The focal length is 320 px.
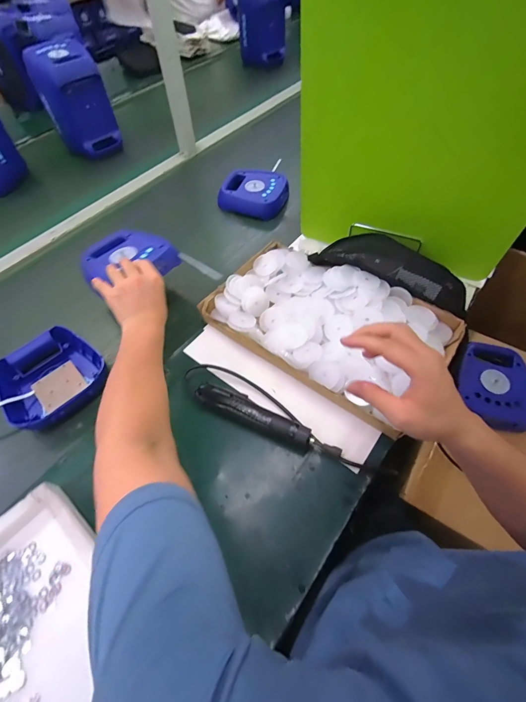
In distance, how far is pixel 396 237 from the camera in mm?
645

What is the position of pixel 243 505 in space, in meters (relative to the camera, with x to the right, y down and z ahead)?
(-0.027, 0.221, 0.462)

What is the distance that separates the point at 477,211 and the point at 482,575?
0.67 metres

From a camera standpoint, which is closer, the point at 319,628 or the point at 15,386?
the point at 319,628

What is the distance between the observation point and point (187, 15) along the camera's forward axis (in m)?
1.56

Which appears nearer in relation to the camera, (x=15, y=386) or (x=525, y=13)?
(x=525, y=13)

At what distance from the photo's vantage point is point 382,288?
595mm

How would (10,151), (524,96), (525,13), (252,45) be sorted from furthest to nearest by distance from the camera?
1. (252,45)
2. (10,151)
3. (524,96)
4. (525,13)

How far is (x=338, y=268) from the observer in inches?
24.19

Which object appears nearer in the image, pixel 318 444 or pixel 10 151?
pixel 318 444

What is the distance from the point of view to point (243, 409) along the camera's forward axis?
0.51 meters

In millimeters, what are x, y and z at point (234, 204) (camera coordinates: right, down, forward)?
(-73, -374, 823)

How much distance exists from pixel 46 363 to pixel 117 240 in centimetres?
27.3

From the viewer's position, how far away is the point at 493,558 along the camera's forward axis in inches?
12.32

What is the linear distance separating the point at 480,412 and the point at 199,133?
69.49 inches

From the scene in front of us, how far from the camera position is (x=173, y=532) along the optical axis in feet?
0.79

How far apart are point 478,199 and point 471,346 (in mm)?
296

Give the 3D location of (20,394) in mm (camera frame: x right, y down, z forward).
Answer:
(-428, 76, 566)

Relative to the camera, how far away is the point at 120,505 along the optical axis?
25.7 cm

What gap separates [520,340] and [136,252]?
1.33m

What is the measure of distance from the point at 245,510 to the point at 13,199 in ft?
4.21

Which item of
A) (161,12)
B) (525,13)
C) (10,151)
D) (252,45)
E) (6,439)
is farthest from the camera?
(252,45)

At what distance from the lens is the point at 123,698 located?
16.6 cm
